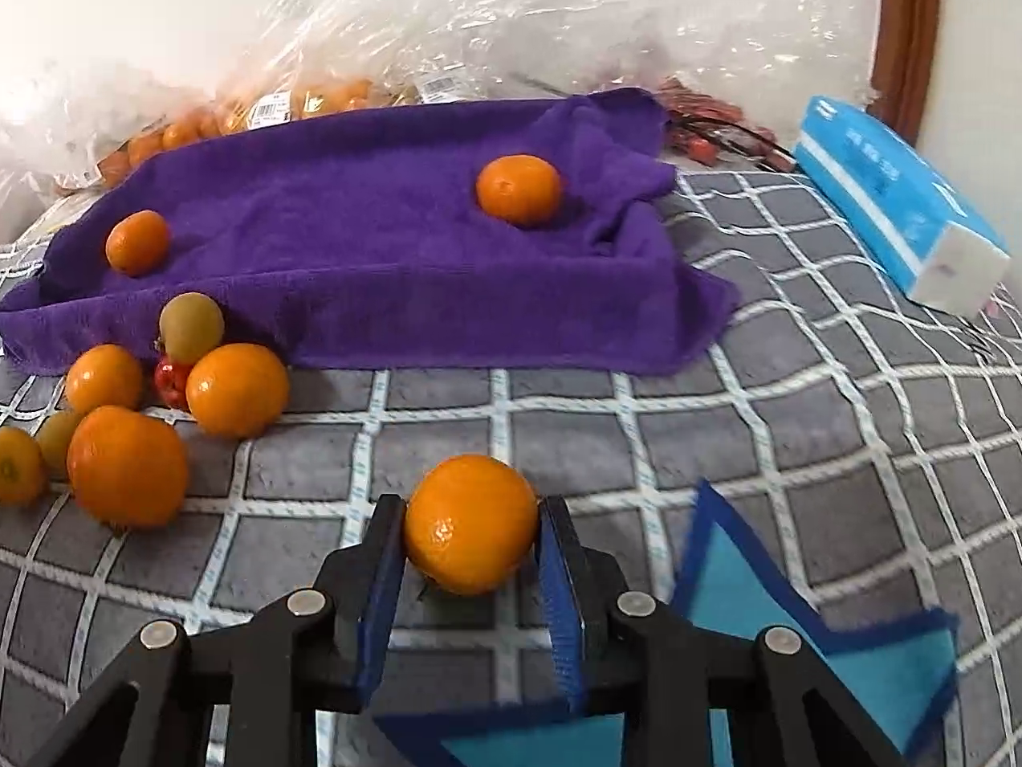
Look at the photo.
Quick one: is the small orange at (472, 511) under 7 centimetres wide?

yes

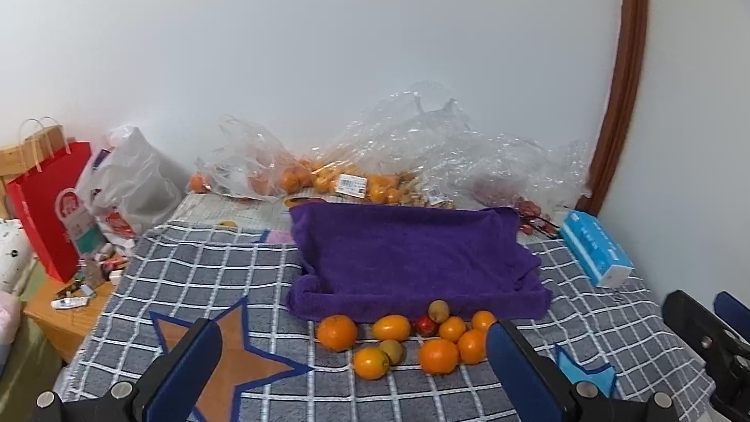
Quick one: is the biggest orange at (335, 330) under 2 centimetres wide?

no

